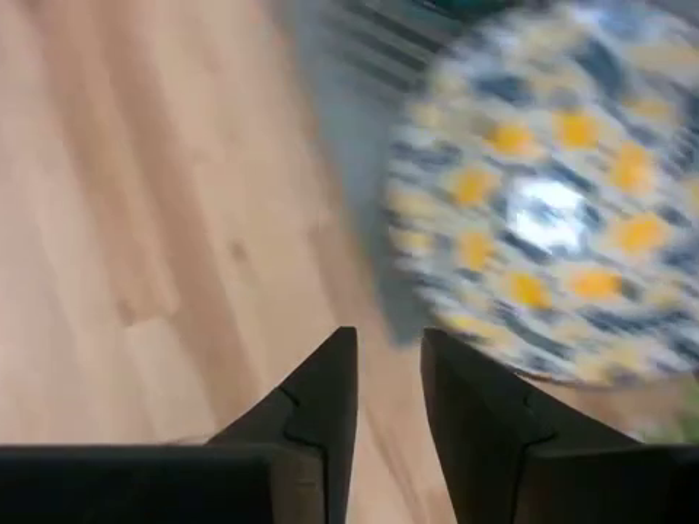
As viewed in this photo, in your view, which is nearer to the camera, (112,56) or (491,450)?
(491,450)

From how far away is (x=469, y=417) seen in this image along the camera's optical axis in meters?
0.076

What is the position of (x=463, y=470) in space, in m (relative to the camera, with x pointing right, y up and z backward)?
(0.019, -0.035, -0.080)

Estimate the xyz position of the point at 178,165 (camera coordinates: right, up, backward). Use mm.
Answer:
(-130, 73, -356)

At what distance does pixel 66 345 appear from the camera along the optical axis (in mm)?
355

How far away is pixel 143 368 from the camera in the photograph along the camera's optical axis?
1.162 ft

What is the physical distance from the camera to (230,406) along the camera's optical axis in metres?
0.353

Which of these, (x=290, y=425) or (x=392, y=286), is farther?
(x=392, y=286)

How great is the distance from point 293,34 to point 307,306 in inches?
8.09

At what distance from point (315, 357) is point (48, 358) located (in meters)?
0.352

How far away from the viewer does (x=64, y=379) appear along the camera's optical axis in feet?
1.163

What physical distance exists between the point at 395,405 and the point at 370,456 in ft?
0.140

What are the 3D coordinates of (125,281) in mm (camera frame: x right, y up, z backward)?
(-170, -15, -355)

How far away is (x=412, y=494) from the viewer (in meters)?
0.350

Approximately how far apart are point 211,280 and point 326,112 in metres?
0.153

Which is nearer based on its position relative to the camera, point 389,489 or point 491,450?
point 491,450

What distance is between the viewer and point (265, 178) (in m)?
0.355

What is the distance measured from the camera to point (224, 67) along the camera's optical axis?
14.02 inches

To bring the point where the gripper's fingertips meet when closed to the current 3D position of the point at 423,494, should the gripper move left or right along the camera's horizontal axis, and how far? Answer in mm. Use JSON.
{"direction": "right", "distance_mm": 45}

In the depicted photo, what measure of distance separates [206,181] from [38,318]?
0.545ft

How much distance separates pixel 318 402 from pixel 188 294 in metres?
0.308

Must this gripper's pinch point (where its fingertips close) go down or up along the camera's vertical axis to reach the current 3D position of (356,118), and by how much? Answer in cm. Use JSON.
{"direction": "up", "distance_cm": 12.7}

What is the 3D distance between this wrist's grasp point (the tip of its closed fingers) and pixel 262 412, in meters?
0.048

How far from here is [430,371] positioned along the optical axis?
0.324ft

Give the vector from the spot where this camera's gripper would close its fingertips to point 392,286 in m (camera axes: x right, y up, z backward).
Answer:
(0.022, 0.001, -0.244)
